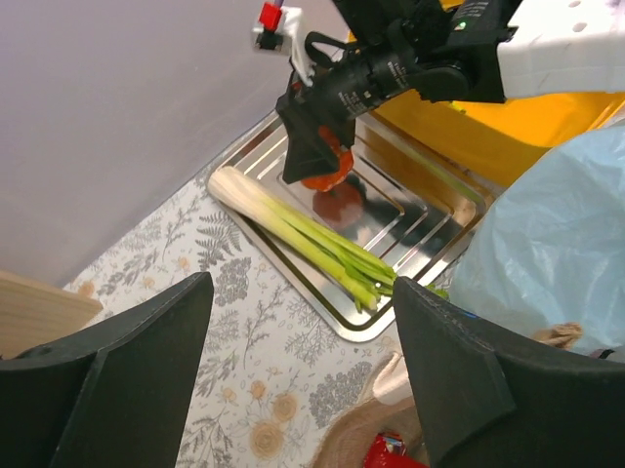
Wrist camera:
Prompt: Taking the spot at pixel 608,272 as the reference, how far behind it is the spot at pixel 229,147 in depth? Use millimetres. A rough figure will do.
Response: 397mm.

Prompt: Depth reading at the spot at pixel 479,143? Use millimetres. A rough figure will do.
Response: 426mm.

Prompt: From the camera, how far is the spot at pixel 480,406? Use millimetres. A rough figure will do.
Response: 76mm.

Prompt: How far into the scene is the spot at pixel 314,197, counting from the camera? Use millimetres. A rough figure will do.
Response: 540mm.

